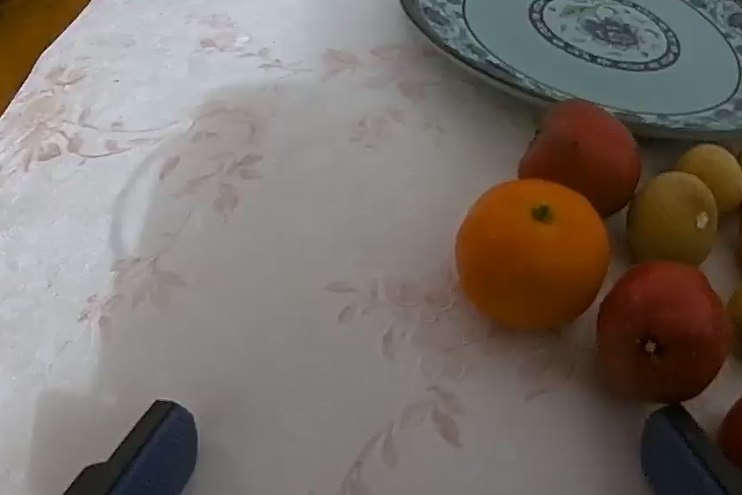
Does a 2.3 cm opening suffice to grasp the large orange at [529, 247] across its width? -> No
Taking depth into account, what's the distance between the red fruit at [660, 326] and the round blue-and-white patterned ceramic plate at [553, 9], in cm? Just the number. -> 16.7
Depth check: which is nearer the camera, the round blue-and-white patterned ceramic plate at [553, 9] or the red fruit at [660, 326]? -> red fruit
